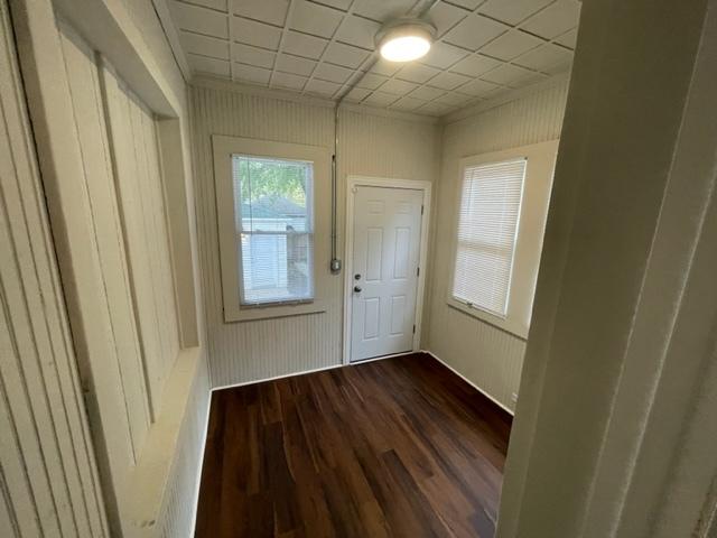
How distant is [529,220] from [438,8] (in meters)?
1.52

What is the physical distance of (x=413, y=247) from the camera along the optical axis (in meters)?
3.25

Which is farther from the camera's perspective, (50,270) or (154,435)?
(154,435)

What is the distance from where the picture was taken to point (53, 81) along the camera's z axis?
55cm

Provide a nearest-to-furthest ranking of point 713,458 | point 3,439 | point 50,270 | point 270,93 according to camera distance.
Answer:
point 713,458 < point 3,439 < point 50,270 < point 270,93

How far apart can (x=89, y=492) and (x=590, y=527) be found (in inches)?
37.1

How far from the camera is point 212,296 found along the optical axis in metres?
2.50

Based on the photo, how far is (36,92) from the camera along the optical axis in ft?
1.68

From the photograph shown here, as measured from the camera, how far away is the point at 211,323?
254 centimetres

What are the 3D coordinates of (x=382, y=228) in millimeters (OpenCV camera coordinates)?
(255, -432, 3043)

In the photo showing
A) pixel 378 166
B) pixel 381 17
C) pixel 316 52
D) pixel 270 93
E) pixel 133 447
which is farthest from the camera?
pixel 378 166

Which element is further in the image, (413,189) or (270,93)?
(413,189)

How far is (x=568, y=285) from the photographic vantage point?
1.36ft

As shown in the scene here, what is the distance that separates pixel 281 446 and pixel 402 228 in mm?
2279

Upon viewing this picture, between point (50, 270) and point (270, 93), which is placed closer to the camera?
point (50, 270)

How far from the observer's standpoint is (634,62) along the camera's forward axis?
0.34 meters

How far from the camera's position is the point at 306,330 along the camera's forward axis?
2.91 m

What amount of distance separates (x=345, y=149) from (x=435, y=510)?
2.80m

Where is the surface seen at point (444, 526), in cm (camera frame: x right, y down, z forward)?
(47, 141, 158)

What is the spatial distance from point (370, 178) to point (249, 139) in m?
1.15

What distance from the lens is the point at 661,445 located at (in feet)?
0.97

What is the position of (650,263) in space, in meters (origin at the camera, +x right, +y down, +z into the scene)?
(0.32, -0.01, 0.31)

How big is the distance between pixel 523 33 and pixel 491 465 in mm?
2666
